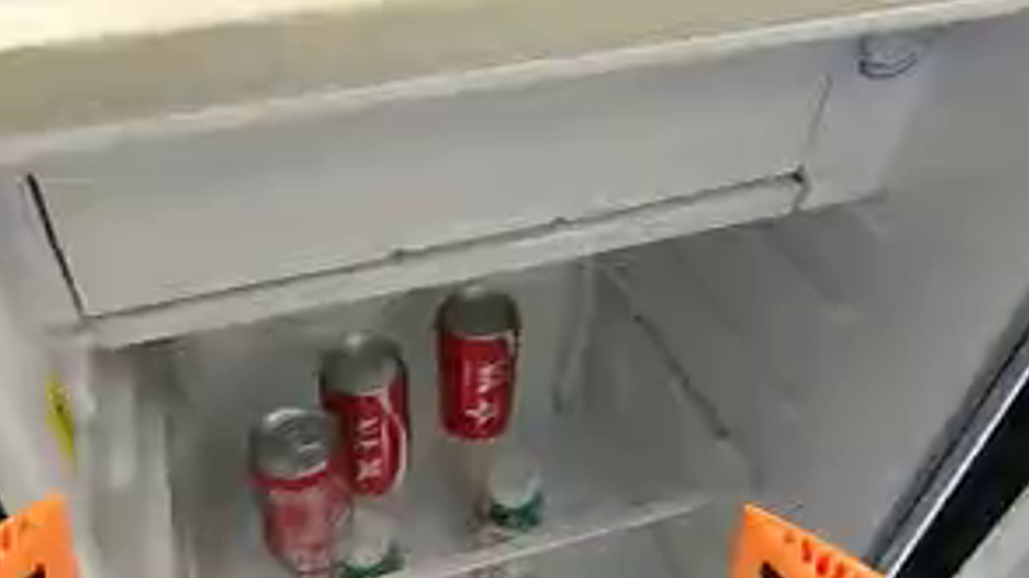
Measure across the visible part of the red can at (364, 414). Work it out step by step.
True size ≈ 11.2 cm
Edge pixels: (364, 334), (364, 495)
Size in pixels = 495 - 334 = 161 px
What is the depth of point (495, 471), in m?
0.643
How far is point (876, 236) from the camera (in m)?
0.432
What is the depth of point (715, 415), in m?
0.621
